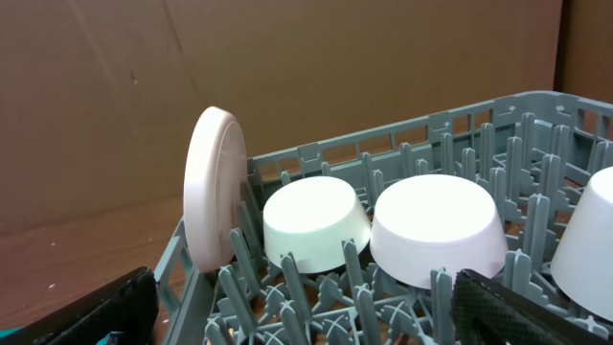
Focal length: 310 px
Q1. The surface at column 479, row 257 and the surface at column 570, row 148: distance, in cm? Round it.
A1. I get 29 cm.

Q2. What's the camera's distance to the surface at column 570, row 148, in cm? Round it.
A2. Estimated at 40 cm.

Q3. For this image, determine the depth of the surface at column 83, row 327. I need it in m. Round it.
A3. The camera is 0.06 m from the surface at column 83, row 327.

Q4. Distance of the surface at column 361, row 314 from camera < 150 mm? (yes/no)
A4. no

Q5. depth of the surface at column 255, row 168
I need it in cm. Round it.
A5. I'd estimate 45 cm.

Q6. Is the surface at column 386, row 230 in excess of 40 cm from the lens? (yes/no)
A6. no

